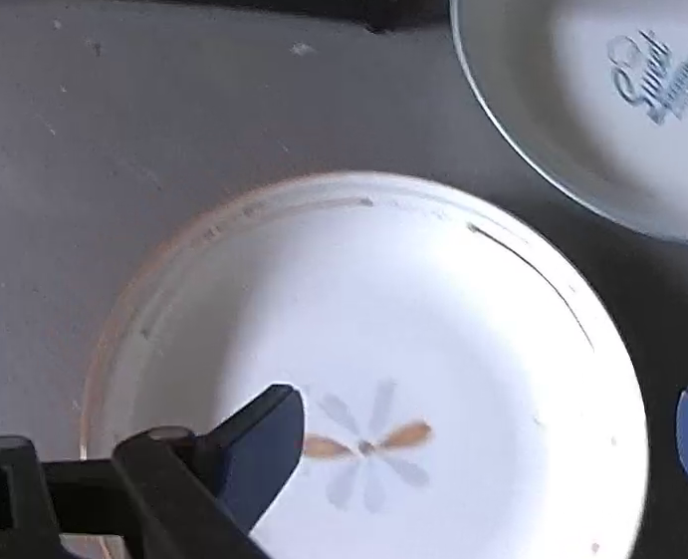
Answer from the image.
How far away does the spot at (106, 356) sit from the point where this was shot? Measure in centimeters. Round it. Around 26 centimetres.
How far is it from the spot at (471, 493) over to the spot at (484, 409)? Measure in centimeters. Round it. Around 3 centimetres.
Is there a large flower plate in this image? Yes.
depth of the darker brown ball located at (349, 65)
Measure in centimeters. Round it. Not in view.
